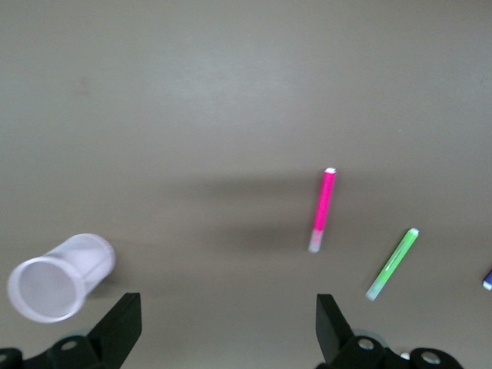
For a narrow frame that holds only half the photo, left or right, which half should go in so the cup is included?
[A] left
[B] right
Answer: A
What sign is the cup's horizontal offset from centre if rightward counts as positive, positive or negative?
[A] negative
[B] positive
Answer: A
